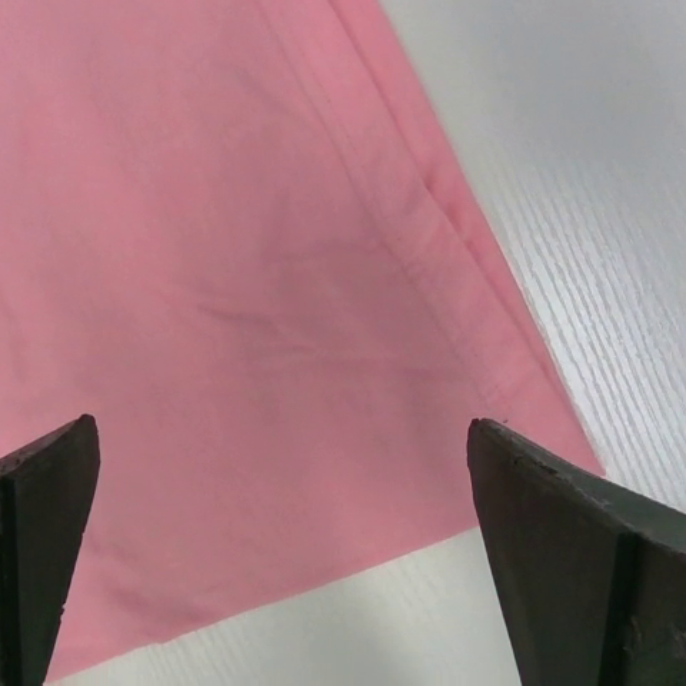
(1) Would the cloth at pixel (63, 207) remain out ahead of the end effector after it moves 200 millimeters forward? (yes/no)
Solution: no
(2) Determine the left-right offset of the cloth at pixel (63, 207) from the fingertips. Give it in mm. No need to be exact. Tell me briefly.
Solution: 90 millimeters to the left, roughly.
